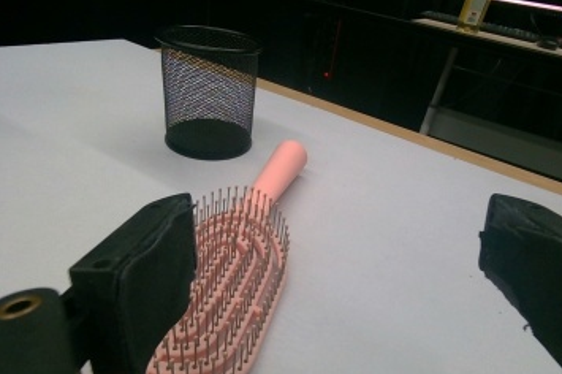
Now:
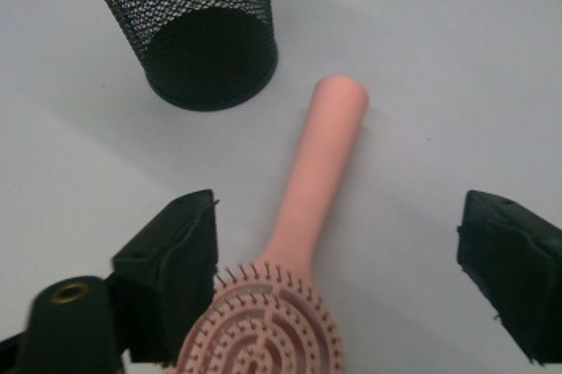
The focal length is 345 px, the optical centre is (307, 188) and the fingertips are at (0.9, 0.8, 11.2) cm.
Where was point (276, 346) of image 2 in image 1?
[242, 245]
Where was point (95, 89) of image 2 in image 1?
[128, 142]
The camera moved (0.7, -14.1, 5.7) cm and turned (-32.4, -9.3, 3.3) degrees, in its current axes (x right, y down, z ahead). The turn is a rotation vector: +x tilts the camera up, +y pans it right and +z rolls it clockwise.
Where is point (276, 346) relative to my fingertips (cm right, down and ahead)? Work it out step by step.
Same point in image 1: (242, 245)
Lens distortion: small
Without the rotation = (242, 245) rotated by (32.4, 9.3, -3.3) degrees = (295, 44)
Parallax in y = 44 - 346 = -302 px
Pixels from centre = 44 - 188 = -144 px
Depth = (focal length * move down - pixels from centre * move ahead) / parallax = (345 * (-14.1) - (-144) * 5.7) / (-302) = (-4864.5 - (-820.8)) / (-302) = -4043.7 / (-302) = 13.4 cm
Right of the camera = (x - centre x) * depth / focal length = (276 - 307) * 13.4 / 345 = -1.2 cm
Down from the camera = (y - centre y) * depth / focal length = (346 - 188) * 13.4 / 345 = 6.1 cm
From the fingertips = (right, down, depth) - fingertips = (-1.2, 6.1, 13.4) - (0.9, 0.8, 11.2) = (-2.1, 5.3, 2.2) cm
Would the fingertips close on that exact spot? no
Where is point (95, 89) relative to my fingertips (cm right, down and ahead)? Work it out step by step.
Same point in image 1: (128, 142)
Lens distortion: small
Without the rotation = (128, 142) rotated by (32.4, 9.3, -3.3) degrees = (150, -74)
Parallax in y = -74 - 89 = -163 px
Pixels from centre = -74 - 188 = -262 px
Depth = (focal length * move down - pixels from centre * move ahead) / parallax = (345 * (-14.1) - (-262) * 5.7) / (-163) = (-4864.5 - (-1493.4)) / (-163) = -3371.1 / (-163) = 20.7 cm
Right of the camera = (x - centre x) * depth / focal length = (95 - 307) * 20.7 / 345 = -12.7 cm
Down from the camera = (y - centre y) * depth / focal length = (89 - 188) * 20.7 / 345 = -5.9 cm
From the fingertips = (right, down, depth) - fingertips = (-12.7, -5.9, 20.7) - (0.9, 0.8, 11.2) = (-13.6, -6.7, 9.5) cm
Would the fingertips close on that exact spot? no
